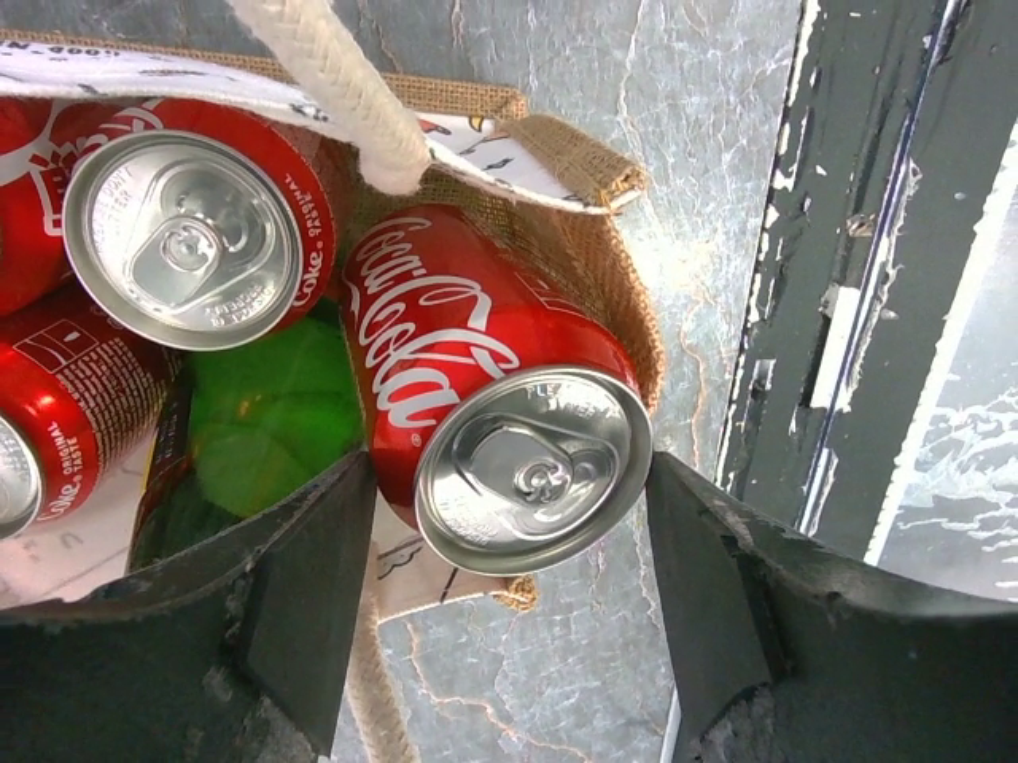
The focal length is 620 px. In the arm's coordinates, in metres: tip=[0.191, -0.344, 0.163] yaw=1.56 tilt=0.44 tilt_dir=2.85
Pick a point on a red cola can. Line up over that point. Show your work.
Red cola can: at (83, 385)
Where the gripper would land: (509, 460)
Error right in the image: about -0.117 m
Error up in the image: about 0.005 m
Image right, in the arm's axes = (cos(yaw), sin(yaw)) = (cos(1.56), sin(1.56)) = (0.011, 1.000)
Image up, in the arm's axes = (-sin(yaw), cos(yaw)) = (-1.000, 0.011)
Move = error right * image right + error up * image up = -0.117 * (0.011, 1.000) + 0.005 * (-1.000, 0.011) = (-0.006, -0.117) m
Target = tip + move = (0.191, -0.344) + (-0.006, -0.117) = (0.185, -0.461) m
Distance to move = sqrt((-0.006)^2 + (-0.117)^2) = 0.117 m
Already lined up (within 0.02 m)? 0.117 >= 0.02, so no
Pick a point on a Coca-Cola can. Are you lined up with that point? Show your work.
Coca-Cola can: at (506, 417)
Where the gripper would land: (509, 460)
Error right in the image: about -0.002 m
Error up in the image: about 0.019 m
Image right, in the arm's axes = (cos(yaw), sin(yaw)) = (cos(1.56), sin(1.56)) = (0.011, 1.000)
Image up, in the arm's axes = (-sin(yaw), cos(yaw)) = (-1.000, 0.011)
Move = error right * image right + error up * image up = -0.002 * (0.011, 1.000) + 0.019 * (-1.000, 0.011) = (-0.019, -0.002) m
Target = tip + move = (0.191, -0.344) + (-0.019, -0.002) = (0.172, -0.346) m
Distance to move = sqrt((-0.019)^2 + (-0.002)^2) = 0.019 m
Lined up (within 0.02 m)? 0.019 < 0.02, so yes
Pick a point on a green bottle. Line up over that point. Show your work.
Green bottle: at (260, 417)
Where the gripper would land: (509, 460)
Error right in the image: about -0.066 m
Error up in the image: about -0.002 m
Image right, in the arm's axes = (cos(yaw), sin(yaw)) = (cos(1.56), sin(1.56)) = (0.011, 1.000)
Image up, in the arm's axes = (-sin(yaw), cos(yaw)) = (-1.000, 0.011)
Move = error right * image right + error up * image up = -0.066 * (0.011, 1.000) + (-0.002) * (-1.000, 0.011) = (0.001, -0.066) m
Target = tip + move = (0.191, -0.344) + (0.001, -0.066) = (0.192, -0.410) m
Distance to move = sqrt(0.001^2 + (-0.066)^2) = 0.066 m
Already lined up (within 0.02 m)? 0.066 >= 0.02, so no
